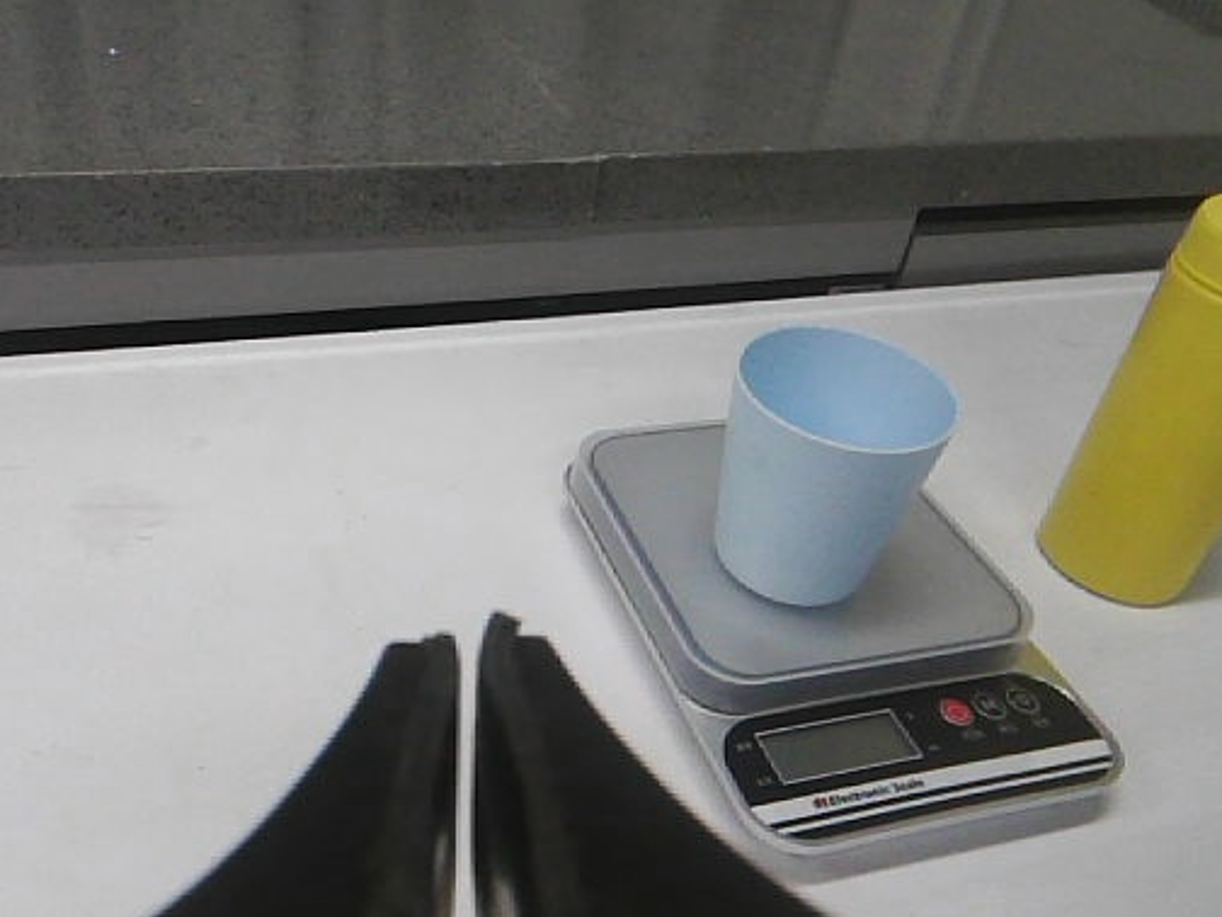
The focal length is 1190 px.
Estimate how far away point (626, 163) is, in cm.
61.5
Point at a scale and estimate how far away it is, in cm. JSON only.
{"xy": [891, 712], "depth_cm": 42.4}
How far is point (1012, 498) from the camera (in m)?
0.567
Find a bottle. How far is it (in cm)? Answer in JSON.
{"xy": [1145, 500], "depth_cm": 48.2}
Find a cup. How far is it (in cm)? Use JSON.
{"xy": [842, 420], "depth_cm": 44.8}
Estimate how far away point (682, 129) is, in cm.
65.0
